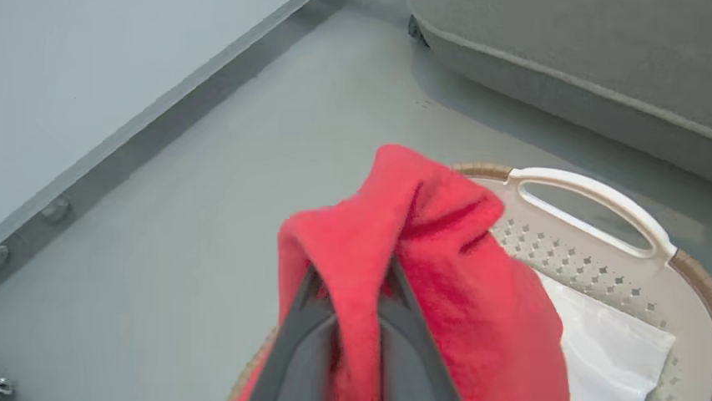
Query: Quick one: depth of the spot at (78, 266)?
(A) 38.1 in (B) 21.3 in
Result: B
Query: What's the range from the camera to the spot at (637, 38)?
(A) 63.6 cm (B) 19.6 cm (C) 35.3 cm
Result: C
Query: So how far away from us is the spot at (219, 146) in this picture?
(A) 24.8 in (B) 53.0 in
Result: A
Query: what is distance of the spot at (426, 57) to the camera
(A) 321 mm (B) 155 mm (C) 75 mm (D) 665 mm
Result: D
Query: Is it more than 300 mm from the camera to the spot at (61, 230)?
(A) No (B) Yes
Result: B
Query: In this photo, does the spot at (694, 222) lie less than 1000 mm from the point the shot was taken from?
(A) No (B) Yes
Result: B
